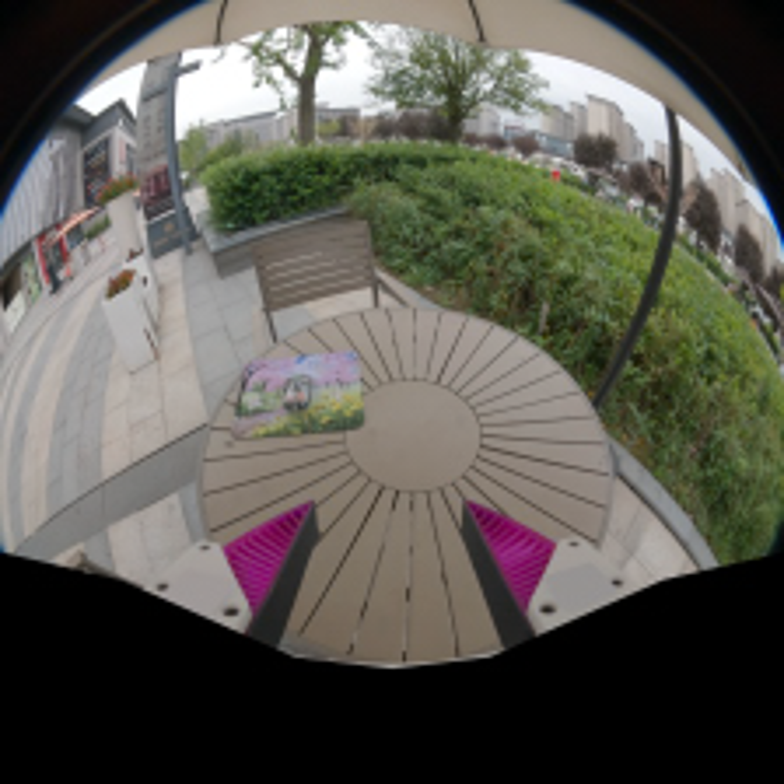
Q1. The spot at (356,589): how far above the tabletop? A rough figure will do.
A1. Its height is 0 mm.

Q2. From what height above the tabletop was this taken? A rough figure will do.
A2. It's 467 mm up.

